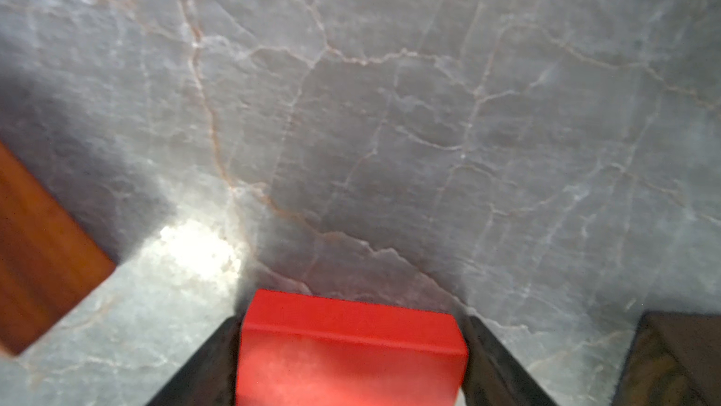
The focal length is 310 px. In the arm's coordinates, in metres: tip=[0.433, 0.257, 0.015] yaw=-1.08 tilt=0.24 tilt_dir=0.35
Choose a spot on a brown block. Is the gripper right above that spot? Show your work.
Brown block: pixel (0, 263)
Going straight down, the gripper lands at: (348, 341)
Gap right in the picture ~ -0.076 m
Gap up in the picture ~ 0.035 m
Picture right, in the arm's axes = (cos(yaw), sin(yaw)) = (cos(-1.08), sin(-1.08)) = (0.471, -0.882)
Picture up, in the arm's axes = (-sin(yaw), cos(yaw)) = (0.882, 0.471)
Move = gap right * picture right + gap up * picture up = -0.076 * (0.471, -0.882) + 0.035 * (0.882, 0.471) = (-0.005, 0.084) m
Target = tip + move = (0.433, 0.257) + (-0.005, 0.084) = (0.428, 0.341) m
Distance to move = sqrt((-0.005)**2 + 0.084**2) = 0.084 m
Lined up (within 0.02 m)? 0.084 >= 0.02, so no
